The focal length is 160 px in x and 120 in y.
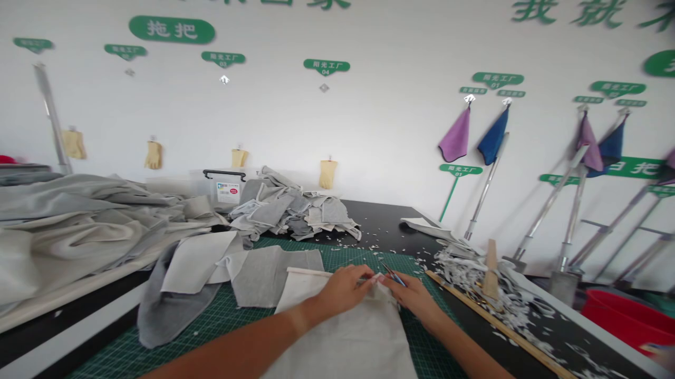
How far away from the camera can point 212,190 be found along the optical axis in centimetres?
83.0

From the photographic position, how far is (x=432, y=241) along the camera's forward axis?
29.73 inches

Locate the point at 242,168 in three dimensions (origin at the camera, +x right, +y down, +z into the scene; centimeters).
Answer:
(-77.1, -21.9, 137.1)

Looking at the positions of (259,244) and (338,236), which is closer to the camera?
(259,244)

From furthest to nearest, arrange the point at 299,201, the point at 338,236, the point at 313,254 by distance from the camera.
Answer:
the point at 299,201
the point at 338,236
the point at 313,254

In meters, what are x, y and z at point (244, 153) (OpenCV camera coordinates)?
(-0.764, -0.392, 1.385)

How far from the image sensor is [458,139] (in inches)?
46.49

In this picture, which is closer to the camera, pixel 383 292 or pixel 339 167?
pixel 383 292

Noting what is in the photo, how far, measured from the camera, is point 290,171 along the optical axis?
1393 mm

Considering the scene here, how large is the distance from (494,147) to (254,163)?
1.873 meters

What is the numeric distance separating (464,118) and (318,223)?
1.375m

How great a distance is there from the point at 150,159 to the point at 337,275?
235.8 centimetres

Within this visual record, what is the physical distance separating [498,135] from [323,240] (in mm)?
1525

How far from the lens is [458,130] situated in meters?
1.164

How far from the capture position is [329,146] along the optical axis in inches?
50.16

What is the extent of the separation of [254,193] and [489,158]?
64.96 inches

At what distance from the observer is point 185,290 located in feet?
1.161

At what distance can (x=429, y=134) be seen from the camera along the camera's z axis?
1189 millimetres

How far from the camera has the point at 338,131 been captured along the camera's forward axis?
1242 millimetres

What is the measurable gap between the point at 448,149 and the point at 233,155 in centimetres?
174.7

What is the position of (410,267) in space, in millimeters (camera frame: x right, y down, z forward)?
(250, 343, 526)

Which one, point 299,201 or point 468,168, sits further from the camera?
point 468,168

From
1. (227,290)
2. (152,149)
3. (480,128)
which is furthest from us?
(152,149)
